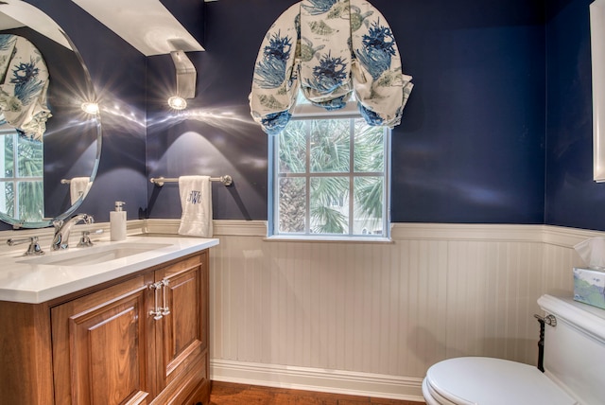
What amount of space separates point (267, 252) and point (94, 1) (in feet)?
5.15

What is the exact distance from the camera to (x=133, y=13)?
1408mm

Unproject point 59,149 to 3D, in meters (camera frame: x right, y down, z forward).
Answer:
(-1.12, -0.25, 1.25)

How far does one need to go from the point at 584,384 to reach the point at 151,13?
8.02ft

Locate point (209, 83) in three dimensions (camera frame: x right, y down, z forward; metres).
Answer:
(-0.60, -0.76, 1.73)

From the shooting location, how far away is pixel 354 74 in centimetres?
138

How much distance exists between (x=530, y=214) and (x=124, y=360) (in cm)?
202

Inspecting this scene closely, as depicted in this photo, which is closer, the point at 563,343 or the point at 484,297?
the point at 563,343

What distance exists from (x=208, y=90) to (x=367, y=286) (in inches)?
61.5

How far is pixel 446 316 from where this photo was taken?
5.03 ft

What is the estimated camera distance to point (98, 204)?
4.84ft

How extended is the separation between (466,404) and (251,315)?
116 cm

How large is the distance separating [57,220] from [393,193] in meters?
1.69

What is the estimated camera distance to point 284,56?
140 centimetres

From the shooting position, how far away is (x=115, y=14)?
1.42 meters

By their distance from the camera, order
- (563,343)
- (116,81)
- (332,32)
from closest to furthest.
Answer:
(563,343)
(332,32)
(116,81)

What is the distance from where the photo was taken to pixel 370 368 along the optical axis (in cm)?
159

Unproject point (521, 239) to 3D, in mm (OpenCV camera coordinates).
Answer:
(1203, 205, 1490)

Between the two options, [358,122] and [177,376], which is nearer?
[177,376]

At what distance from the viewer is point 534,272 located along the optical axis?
148cm

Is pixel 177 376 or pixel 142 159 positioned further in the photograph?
pixel 142 159

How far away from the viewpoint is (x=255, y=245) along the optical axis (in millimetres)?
1686

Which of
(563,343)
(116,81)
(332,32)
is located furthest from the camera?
(116,81)
